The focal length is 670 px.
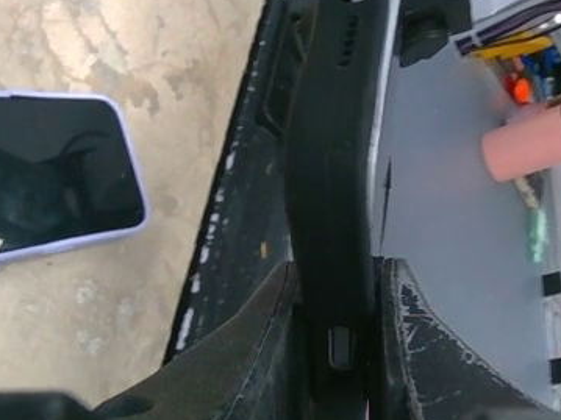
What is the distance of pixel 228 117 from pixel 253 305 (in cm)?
35.0

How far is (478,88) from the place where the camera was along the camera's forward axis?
2.754 feet

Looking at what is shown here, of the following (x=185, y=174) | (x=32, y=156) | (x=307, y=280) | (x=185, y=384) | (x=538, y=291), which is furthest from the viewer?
(x=538, y=291)

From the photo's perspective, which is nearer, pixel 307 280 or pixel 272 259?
pixel 307 280

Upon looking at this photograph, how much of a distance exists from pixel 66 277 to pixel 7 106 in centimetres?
8.2

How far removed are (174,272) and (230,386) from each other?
0.306m

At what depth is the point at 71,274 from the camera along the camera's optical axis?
13.18 inches

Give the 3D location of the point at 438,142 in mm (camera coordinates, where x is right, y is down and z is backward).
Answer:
(167, -71, -691)

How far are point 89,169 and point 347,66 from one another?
27.0 centimetres

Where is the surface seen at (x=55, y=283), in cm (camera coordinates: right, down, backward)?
(-10.1, 3.3, -32.7)

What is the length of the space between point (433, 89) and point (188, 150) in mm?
390

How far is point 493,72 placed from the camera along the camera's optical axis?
2.974 feet

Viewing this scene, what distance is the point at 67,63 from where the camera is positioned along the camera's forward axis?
1.196 ft

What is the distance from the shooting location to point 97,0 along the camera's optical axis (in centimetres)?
39.3

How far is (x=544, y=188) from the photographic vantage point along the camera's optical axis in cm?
93.0

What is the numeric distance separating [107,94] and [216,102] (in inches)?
3.41

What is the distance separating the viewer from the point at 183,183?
16.05 inches

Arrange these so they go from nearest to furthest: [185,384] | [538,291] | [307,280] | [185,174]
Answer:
[185,384] < [307,280] < [185,174] < [538,291]

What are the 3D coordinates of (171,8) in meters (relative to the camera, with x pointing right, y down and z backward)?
(-0.069, -0.130, -0.439)

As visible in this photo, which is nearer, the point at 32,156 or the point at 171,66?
the point at 32,156

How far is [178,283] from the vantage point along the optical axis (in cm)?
38.4

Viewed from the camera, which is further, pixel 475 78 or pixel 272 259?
pixel 475 78

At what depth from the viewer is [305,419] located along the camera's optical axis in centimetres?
11.4
